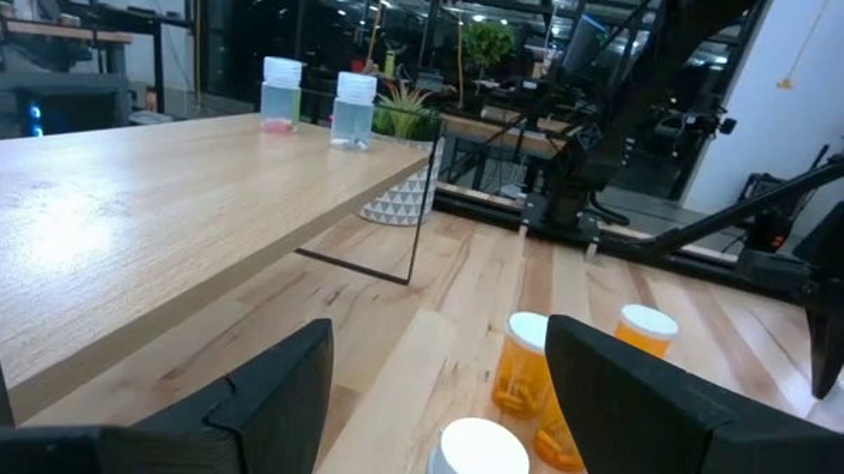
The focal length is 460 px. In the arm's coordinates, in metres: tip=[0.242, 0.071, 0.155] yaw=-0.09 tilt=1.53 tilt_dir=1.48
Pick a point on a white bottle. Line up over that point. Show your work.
White bottle: pixel (479, 464)
Spot straight below the gripper: (421, 411)
Offset right in the picture ≈ 0.039 m
Offset up in the picture ≈ 0.046 m (measured parallel to the ground, though from here the point appears below the landing spot)
Picture right, in the arm's axes = (cos(yaw), sin(yaw)) = (cos(-0.09), sin(-0.09)) = (0.996, -0.090)
Picture up, in the arm's axes = (-sin(yaw), cos(yaw)) = (0.090, 0.996)
Move = offset right · picture right + offset up · picture up = 0.039 · (0.996, -0.090) + 0.046 · (0.090, 0.996) = (0.043, 0.042) m
New position = tip + move = (0.242, 0.071) + (0.043, 0.042) = (0.285, 0.113) m
Length of the move = √(0.043² + 0.042²) = 0.060 m
Lined up already (within 0.02 m)? 0.060 ≥ 0.02, so no
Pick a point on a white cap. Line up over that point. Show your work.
White cap: pixel (644, 319)
Spot straight below the gripper: (421, 411)
Offset right in the picture ≈ 0.213 m
Offset up in the picture ≈ 0.236 m
Picture right, in the arm's axes = (cos(yaw), sin(yaw)) = (cos(-0.09), sin(-0.09)) = (0.996, -0.090)
Picture up, in the arm's axes = (-sin(yaw), cos(yaw)) = (0.090, 0.996)
Move = offset right · picture right + offset up · picture up = 0.213 · (0.996, -0.090) + 0.236 · (0.090, 0.996) = (0.233, 0.216) m
New position = tip + move = (0.242, 0.071) + (0.233, 0.216) = (0.475, 0.287) m
Length of the move = √(0.233² + 0.216²) = 0.318 m
Lined up already (within 0.02 m)? 0.318 ≥ 0.02, so no
